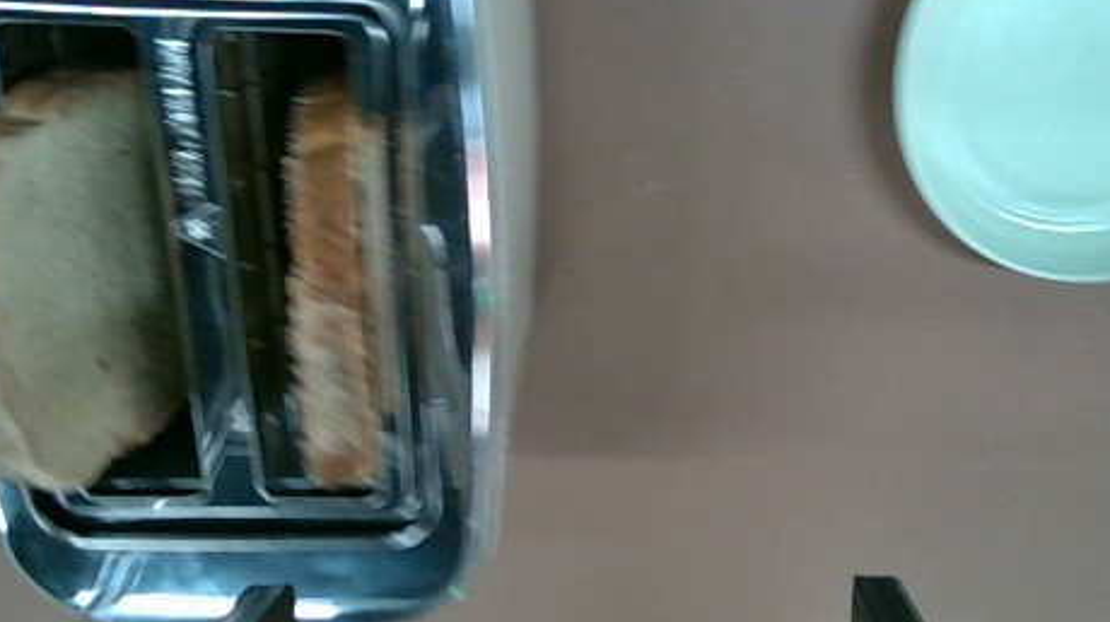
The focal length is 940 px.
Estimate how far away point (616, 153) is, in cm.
43.1
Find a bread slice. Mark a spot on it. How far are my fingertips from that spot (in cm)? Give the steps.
Where the fingertips would meet: pixel (581, 602), depth: about 16.4 cm
Bread slice: pixel (30, 261), depth: about 22.1 cm
Ahead = object depth - fingertip depth = 22.1 - 16.4 = 5.7 cm
Right of the fingertips: about -13.5 cm
Down from the fingertips: about -5.9 cm
Distance = sqrt(ahead^2 + right^2 + down^2) = sqrt(5.7^2 + (-13.5)^2 + (-5.9)^2) = 15.8 cm
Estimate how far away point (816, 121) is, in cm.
43.1
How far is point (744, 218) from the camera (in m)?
0.446
